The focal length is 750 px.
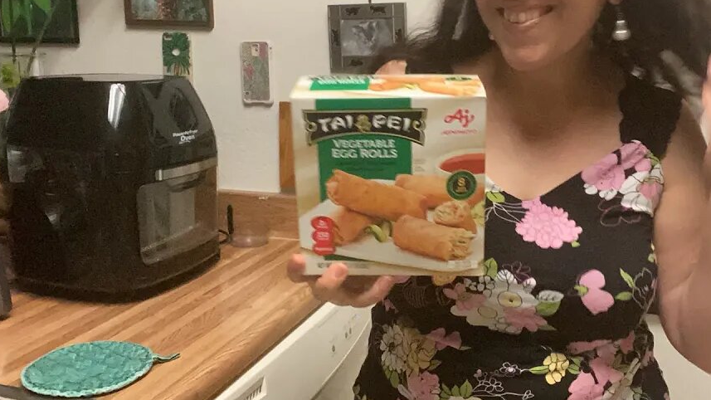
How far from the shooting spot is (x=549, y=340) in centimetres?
84

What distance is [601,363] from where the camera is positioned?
85 centimetres

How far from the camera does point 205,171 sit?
4.37 feet

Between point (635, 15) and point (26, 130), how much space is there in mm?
947

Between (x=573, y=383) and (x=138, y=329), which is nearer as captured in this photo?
(x=573, y=383)

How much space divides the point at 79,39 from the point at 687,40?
124 centimetres

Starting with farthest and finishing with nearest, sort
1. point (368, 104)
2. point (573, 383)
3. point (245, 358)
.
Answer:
1. point (245, 358)
2. point (573, 383)
3. point (368, 104)

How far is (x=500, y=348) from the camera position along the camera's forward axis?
0.85 meters

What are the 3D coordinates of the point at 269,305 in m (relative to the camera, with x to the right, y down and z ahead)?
(-0.14, 0.17, 1.24)

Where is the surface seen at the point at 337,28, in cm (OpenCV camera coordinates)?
(-3, -33, 143)

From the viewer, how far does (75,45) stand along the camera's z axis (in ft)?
5.39

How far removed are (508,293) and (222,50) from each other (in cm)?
93

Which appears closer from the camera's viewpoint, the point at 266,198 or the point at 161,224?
the point at 161,224

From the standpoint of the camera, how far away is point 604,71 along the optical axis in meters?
0.95

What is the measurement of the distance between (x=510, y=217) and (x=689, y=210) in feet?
0.71

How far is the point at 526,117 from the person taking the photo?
0.92 m

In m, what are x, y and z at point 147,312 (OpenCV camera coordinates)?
(-0.33, 0.18, 1.22)

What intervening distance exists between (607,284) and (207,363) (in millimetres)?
536

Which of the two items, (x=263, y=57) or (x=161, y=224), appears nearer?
(x=161, y=224)

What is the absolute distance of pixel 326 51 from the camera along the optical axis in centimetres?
146

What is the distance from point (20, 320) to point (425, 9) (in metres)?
0.86

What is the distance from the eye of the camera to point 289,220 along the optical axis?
5.11 feet

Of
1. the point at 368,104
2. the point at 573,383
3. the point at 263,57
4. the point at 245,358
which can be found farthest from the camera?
the point at 263,57
